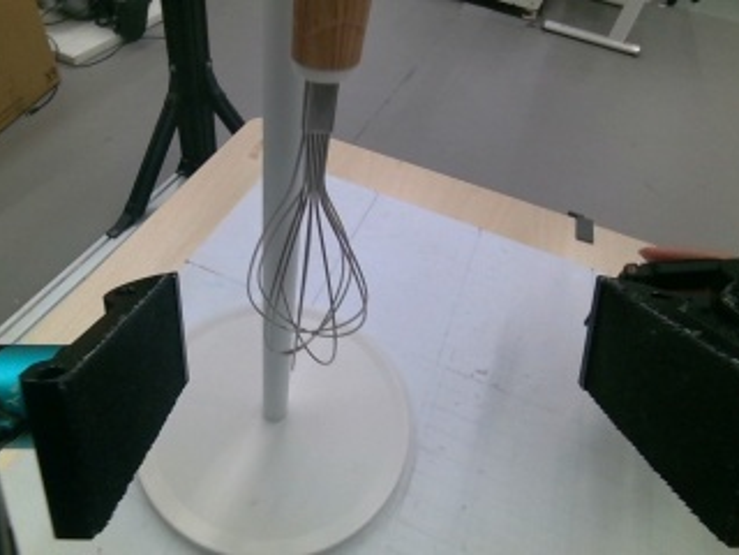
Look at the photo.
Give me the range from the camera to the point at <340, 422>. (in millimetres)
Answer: 383 mm.
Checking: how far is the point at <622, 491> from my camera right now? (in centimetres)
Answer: 39.9 cm.
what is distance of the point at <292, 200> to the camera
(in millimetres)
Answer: 223 mm.
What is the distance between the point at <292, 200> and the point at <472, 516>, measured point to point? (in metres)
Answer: 0.273 m.
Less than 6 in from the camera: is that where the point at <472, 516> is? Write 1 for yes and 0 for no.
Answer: 0
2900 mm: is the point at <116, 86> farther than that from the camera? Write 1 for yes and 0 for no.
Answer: 0
